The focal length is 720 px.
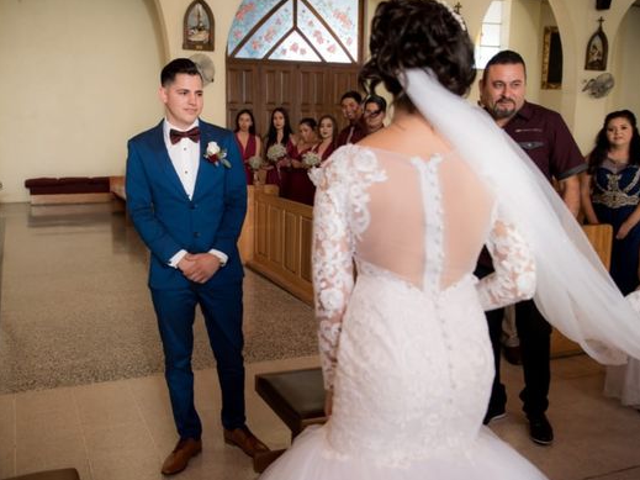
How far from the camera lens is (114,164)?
13.5 m

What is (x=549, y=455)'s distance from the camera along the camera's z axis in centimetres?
343

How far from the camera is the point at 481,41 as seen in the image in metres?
15.3

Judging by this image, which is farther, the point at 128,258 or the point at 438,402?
the point at 128,258

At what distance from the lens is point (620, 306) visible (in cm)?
211

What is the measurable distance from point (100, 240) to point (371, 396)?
802 centimetres

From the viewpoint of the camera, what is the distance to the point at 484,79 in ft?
11.5

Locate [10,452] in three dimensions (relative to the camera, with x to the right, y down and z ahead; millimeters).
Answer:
(-1475, 1011, 3393)

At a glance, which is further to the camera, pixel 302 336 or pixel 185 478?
pixel 302 336

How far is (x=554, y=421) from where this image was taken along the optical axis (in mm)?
3823

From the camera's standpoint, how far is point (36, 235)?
9.47 metres

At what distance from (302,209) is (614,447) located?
11.5 feet

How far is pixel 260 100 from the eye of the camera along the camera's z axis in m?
13.5

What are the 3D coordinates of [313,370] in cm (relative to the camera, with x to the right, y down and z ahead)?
(-3, 55, 301)

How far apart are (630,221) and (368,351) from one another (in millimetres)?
3670

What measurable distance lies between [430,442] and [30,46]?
498 inches

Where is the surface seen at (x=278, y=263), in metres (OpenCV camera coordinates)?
(-0.41, 0.23, 7.06)

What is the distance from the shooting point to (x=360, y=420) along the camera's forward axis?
1709 mm

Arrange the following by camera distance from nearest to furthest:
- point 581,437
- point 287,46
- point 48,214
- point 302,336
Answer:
point 581,437 → point 302,336 → point 48,214 → point 287,46

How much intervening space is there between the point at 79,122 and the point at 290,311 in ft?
28.5

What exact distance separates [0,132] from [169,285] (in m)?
10.9

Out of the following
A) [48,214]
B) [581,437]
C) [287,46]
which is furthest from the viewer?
[287,46]

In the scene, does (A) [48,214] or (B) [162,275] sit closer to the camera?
(B) [162,275]
